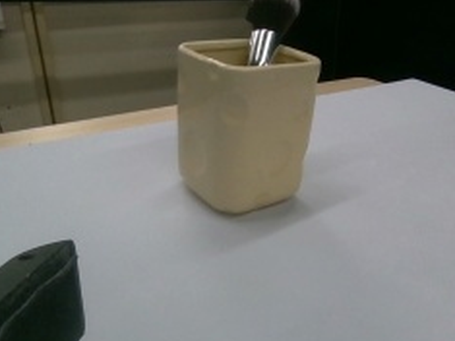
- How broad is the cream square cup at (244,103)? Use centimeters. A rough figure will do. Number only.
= 10
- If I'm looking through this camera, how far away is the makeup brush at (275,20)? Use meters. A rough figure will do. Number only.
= 0.30
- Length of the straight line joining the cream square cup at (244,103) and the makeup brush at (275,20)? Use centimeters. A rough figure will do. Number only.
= 9
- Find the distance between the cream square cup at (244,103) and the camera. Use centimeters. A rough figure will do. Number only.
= 26
